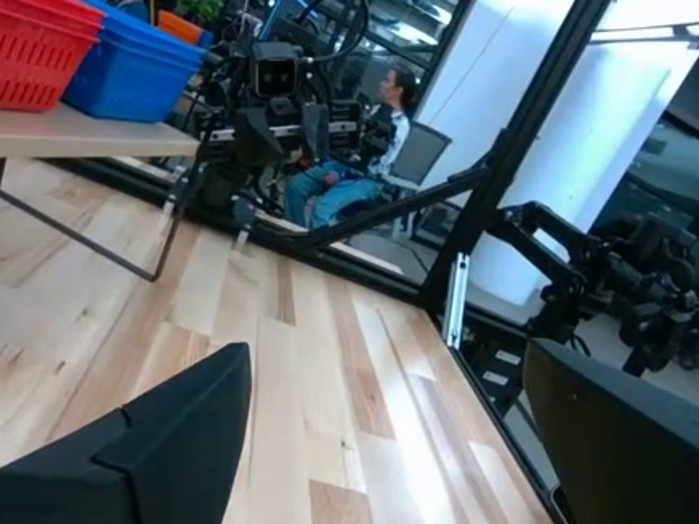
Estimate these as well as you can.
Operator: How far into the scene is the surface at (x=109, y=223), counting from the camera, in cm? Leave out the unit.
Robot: 60.7
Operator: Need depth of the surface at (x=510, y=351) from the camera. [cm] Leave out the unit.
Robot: 91.0
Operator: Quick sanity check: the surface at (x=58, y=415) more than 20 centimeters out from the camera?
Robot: Yep.
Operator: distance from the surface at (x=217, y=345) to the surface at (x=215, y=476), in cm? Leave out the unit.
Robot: 40.5
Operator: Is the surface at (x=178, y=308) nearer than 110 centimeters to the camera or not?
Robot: Yep.
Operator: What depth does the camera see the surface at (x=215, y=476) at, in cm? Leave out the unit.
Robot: 8.2
